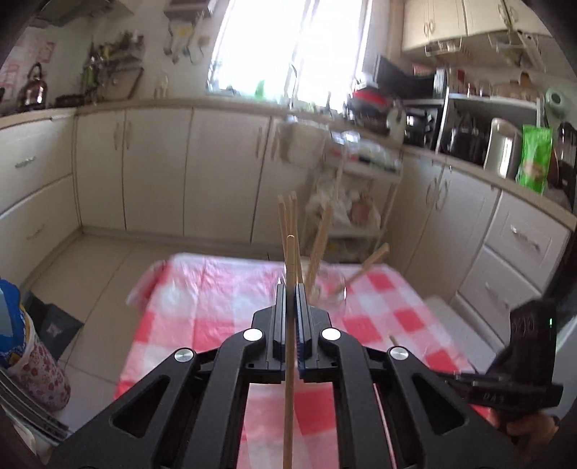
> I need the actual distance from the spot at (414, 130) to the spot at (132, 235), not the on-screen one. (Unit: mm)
1840 mm
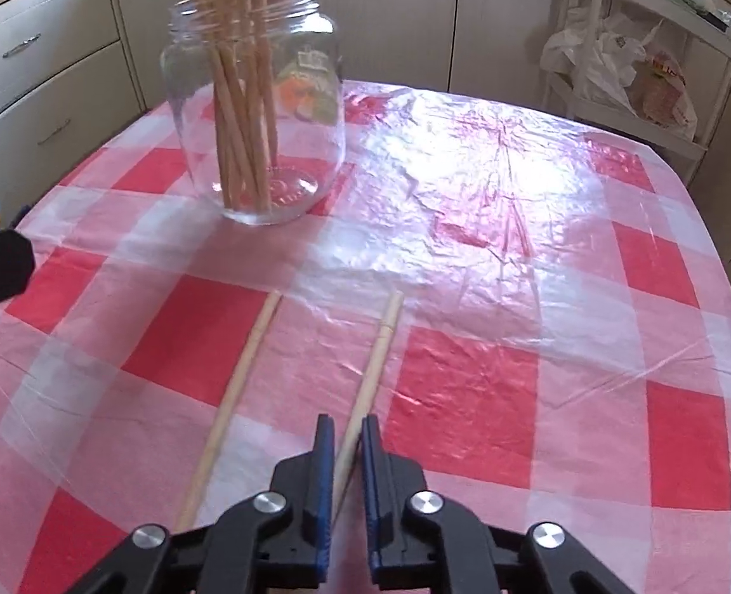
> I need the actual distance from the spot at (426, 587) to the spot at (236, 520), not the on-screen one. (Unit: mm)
42 mm
